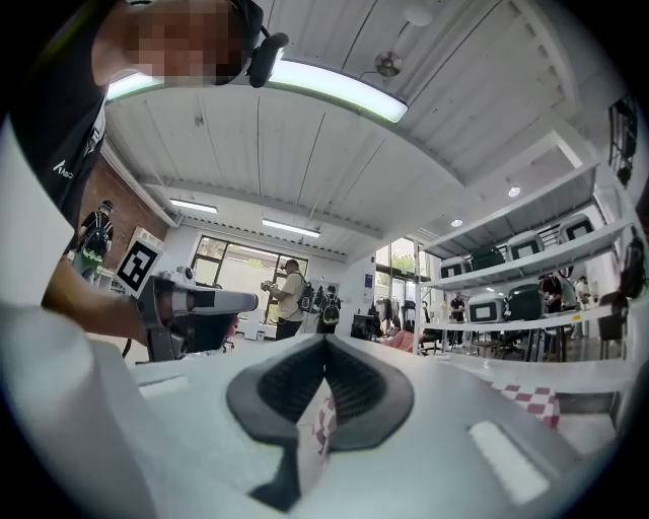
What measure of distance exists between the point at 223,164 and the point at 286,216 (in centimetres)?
165.3

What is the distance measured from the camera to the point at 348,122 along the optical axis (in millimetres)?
1302

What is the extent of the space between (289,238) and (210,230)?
2569mm

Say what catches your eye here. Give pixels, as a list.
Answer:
- cloth (316, 431)
- table (526, 396)

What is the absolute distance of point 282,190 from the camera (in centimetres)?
249.3

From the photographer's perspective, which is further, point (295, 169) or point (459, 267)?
point (295, 169)

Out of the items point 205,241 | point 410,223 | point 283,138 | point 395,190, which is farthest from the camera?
point 205,241

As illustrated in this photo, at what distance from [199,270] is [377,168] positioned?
527.5 cm

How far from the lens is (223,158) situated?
1.85 m

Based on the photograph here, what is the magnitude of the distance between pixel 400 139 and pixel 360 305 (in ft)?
14.78

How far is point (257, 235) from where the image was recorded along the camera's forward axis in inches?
171.82

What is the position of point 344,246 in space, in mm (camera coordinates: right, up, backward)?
(570, 369, -4468)

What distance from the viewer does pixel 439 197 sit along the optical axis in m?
1.95

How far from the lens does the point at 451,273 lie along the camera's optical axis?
130.7 cm

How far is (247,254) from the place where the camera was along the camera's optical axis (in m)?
4.43

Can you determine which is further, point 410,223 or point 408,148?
point 410,223

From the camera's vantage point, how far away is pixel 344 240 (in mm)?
4104

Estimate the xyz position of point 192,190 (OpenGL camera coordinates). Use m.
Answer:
(-2.602, 1.361, -2.289)
